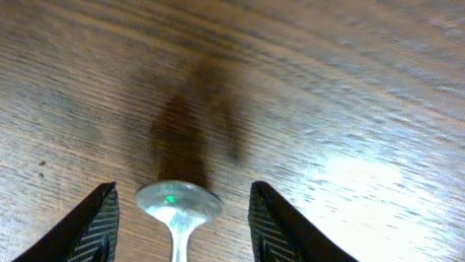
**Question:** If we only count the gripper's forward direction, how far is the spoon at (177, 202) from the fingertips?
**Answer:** 0.7 cm

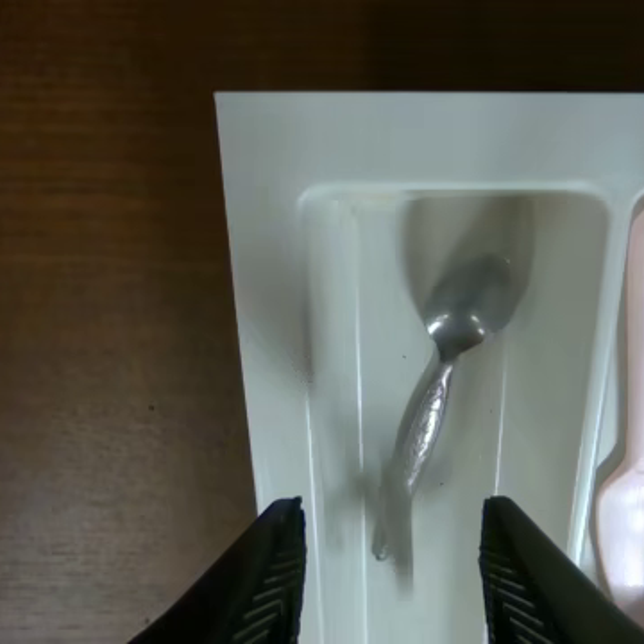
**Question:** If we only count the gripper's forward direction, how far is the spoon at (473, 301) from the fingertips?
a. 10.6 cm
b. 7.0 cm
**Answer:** a.

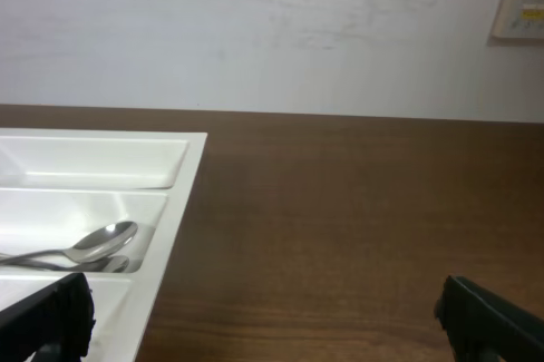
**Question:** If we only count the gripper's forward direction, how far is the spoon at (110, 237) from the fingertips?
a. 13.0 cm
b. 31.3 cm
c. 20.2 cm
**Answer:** c.

